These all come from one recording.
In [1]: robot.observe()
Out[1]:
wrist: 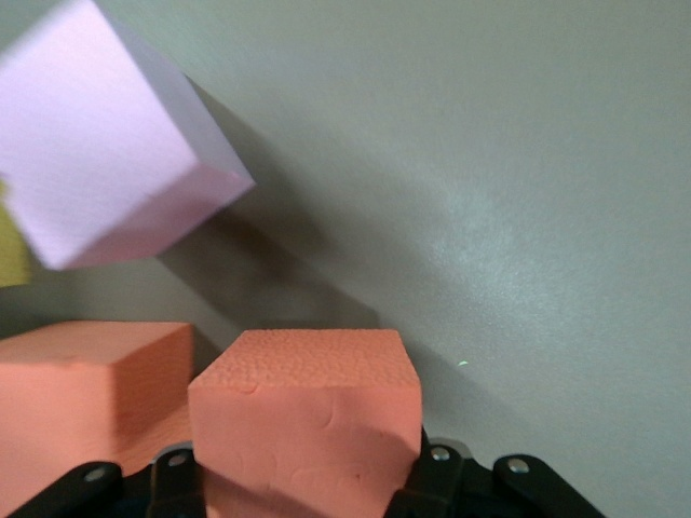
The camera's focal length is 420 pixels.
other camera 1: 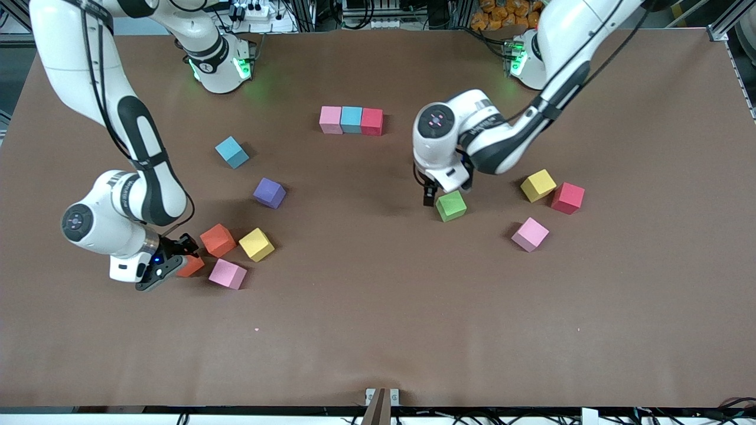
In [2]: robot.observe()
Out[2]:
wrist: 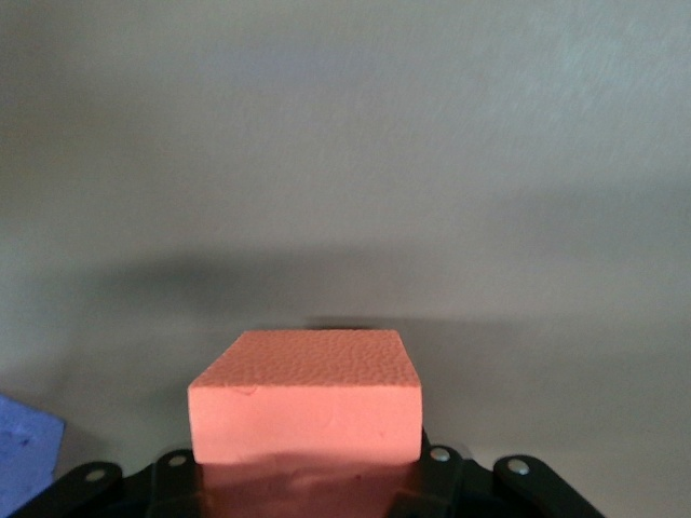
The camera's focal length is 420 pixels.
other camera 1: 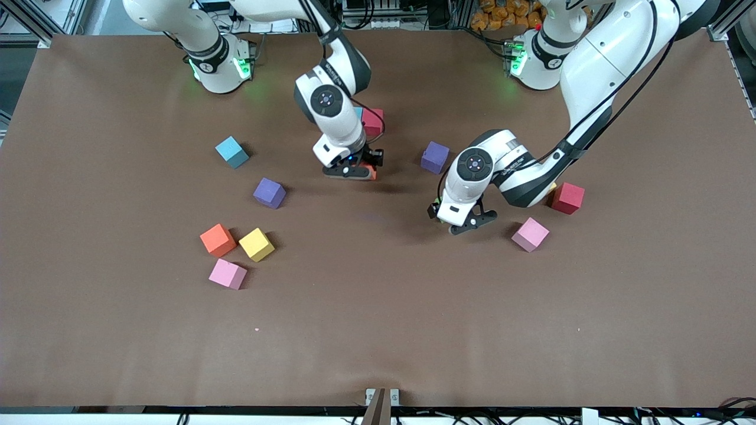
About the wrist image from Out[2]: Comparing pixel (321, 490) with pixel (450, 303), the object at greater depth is pixel (450, 303).
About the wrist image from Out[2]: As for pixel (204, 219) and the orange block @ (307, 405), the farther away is pixel (204, 219).
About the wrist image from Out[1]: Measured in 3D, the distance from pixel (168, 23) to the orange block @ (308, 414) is 174 mm.
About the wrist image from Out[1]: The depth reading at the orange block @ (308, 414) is 109 mm.
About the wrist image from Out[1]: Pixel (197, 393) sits 109 mm from the camera.
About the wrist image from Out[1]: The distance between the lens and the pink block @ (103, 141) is 124 mm.
